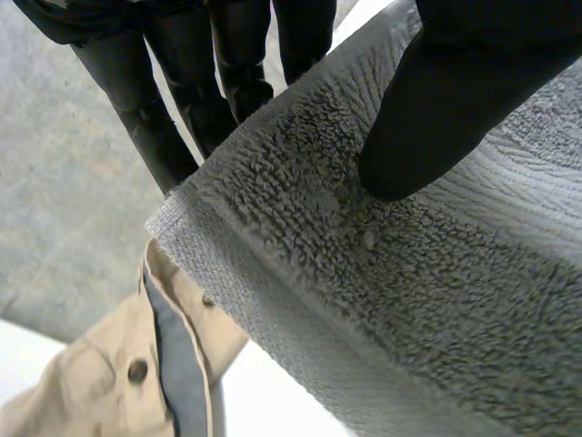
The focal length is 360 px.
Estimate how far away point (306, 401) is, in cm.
22.8
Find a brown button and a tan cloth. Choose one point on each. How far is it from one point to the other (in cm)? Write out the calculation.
Brown button: pixel (138, 368), depth ≈ 28.1 cm
Tan cloth: pixel (94, 391), depth ≈ 34.8 cm
Difference in the image plane ≈ 8.9 cm
Depth difference = 34.8 - 28.1 = 6.7 cm
Distance = √(difference in the image plane² + depth difference²) = √(8.9² + 6.7²) = 11.1 cm
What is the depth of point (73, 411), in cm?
32.7
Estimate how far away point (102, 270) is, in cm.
55.9
